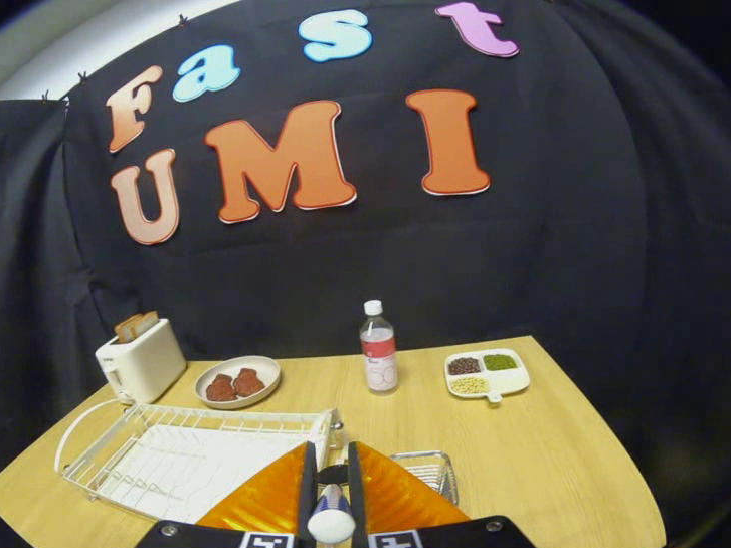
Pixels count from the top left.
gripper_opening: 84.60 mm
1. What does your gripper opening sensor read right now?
84.60 mm
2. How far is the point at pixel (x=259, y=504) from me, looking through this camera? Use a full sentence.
The camera is separated from the point at pixel (x=259, y=504) by 7.6 cm.
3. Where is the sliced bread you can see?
The sliced bread is in the white toaster.
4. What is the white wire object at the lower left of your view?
A dish rack
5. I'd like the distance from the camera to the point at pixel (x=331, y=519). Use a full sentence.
The point at pixel (x=331, y=519) sits 6.9 cm from the camera.
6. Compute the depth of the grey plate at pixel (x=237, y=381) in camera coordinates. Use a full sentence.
The range from the camera to the grey plate at pixel (x=237, y=381) is 59.7 cm.
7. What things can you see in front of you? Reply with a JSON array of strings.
["toaster", "bread slices", "round plate", "brown pieces of food", "bottle", "divided dish", "beans", "dish rack", "wire basket", "table", "black curtain", "colourful letters"]
